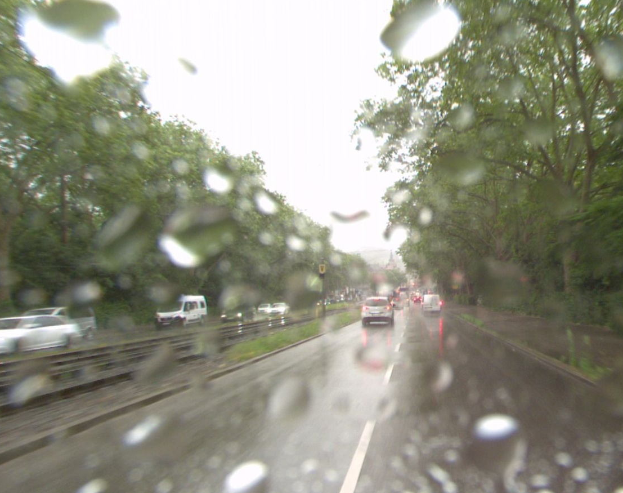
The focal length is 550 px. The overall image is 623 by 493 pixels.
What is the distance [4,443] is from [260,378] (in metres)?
5.01

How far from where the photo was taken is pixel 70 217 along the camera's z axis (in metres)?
44.0

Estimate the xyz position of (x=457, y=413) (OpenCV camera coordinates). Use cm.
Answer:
(193, 216, 680)

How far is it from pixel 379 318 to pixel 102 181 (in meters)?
17.4

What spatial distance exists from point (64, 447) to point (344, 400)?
11.5 feet

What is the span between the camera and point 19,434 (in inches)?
268

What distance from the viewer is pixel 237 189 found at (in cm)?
6274

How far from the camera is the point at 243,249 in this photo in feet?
244

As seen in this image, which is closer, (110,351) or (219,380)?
(219,380)

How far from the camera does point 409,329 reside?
23614mm

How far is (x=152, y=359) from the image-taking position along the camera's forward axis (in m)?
16.0

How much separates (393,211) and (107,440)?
43.5 meters

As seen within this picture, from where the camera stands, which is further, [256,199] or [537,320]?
[256,199]

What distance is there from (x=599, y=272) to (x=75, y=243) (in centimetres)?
3610

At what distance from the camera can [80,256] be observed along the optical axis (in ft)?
143

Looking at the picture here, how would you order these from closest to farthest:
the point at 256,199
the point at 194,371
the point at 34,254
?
the point at 194,371 → the point at 34,254 → the point at 256,199

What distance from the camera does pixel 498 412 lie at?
6.65 m

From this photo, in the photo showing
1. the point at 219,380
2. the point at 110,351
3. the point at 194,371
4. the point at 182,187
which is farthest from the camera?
the point at 182,187

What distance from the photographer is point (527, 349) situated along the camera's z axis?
14.0m

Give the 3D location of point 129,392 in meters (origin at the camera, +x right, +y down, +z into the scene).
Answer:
(-2.84, 2.37, 9.43)

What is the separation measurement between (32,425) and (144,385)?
3.25 meters

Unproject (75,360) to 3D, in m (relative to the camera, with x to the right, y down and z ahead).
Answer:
(-5.95, 3.01, 15.65)

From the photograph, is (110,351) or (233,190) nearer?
(110,351)
